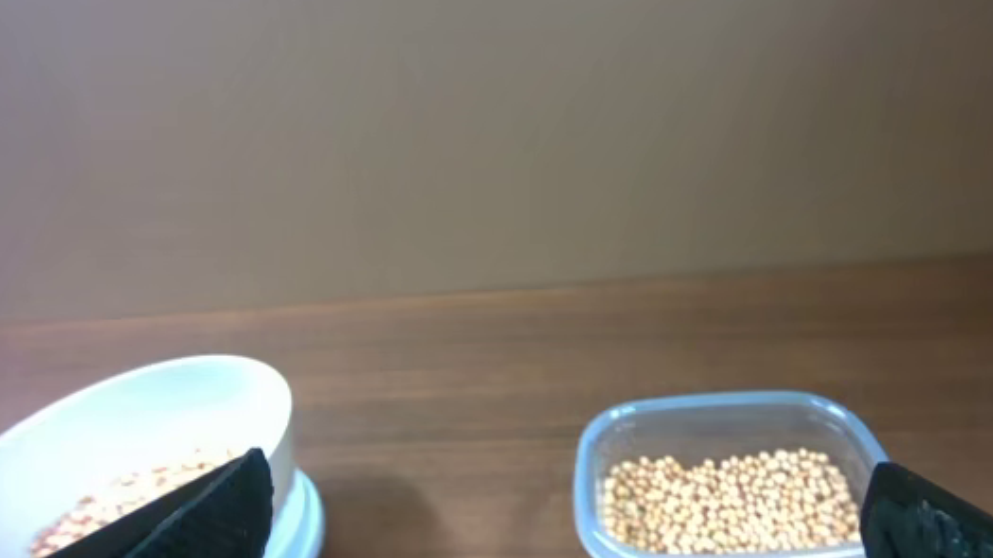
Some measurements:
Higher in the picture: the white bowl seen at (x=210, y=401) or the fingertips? the white bowl seen at (x=210, y=401)
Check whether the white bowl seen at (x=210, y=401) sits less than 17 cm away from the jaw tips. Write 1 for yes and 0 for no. 0
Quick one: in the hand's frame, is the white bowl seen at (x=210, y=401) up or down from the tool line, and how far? 17.5 cm down
